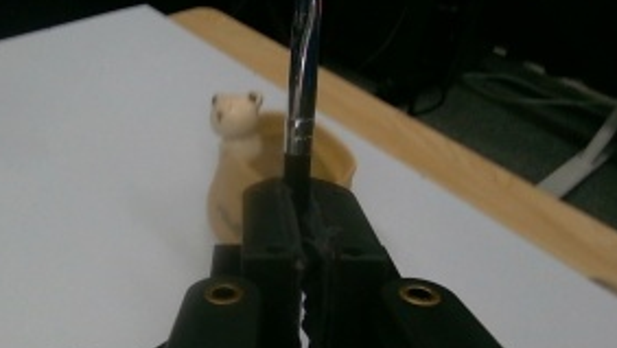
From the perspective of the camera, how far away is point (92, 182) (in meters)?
0.331

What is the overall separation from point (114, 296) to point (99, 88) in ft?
0.771

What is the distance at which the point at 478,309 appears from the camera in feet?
1.011

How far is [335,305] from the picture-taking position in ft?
0.257

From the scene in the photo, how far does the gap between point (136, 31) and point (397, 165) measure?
325mm

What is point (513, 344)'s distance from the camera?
29.3 centimetres

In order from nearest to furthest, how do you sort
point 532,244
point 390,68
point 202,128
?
point 532,244
point 202,128
point 390,68

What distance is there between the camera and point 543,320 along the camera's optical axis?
0.311 meters

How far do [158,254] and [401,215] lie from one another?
179 millimetres

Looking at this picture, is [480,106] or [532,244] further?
[480,106]

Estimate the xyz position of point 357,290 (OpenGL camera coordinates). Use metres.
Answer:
(0.008, -0.019, -0.079)

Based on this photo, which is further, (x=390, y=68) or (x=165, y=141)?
(x=390, y=68)

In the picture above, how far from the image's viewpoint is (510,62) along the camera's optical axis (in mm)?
2205

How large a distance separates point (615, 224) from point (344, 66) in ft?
3.283

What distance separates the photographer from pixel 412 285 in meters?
0.077

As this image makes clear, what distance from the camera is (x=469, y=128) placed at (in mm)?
1736

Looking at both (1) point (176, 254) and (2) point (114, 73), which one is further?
(2) point (114, 73)

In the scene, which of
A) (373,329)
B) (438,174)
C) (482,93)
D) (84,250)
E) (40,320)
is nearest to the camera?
(373,329)

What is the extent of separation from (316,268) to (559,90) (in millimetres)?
2238

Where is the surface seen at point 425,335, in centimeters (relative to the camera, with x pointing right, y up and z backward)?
(1.5, -2.2, -6.5)

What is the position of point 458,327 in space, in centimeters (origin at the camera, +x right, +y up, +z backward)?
(2.0, -2.1, -6.7)

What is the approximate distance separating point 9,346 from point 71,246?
0.073 metres

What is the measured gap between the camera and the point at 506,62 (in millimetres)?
2200
